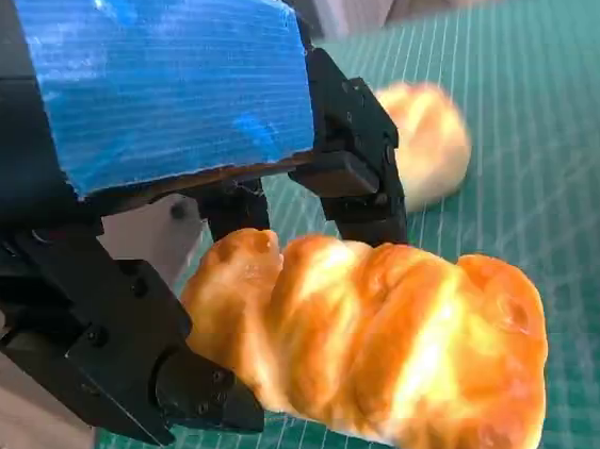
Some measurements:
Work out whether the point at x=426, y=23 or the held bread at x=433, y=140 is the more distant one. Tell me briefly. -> It would be the point at x=426, y=23.
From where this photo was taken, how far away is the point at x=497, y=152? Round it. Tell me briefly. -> It's about 25 centimetres away.
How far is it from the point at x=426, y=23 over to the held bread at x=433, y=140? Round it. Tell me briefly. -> About 23 centimetres apart.
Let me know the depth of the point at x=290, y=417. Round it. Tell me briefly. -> 18 centimetres.
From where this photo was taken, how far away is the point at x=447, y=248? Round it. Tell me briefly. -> Around 21 centimetres.
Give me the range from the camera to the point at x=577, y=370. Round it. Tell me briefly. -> Roughly 15 centimetres.
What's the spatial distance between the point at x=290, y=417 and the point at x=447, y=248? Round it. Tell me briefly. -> About 11 centimetres.
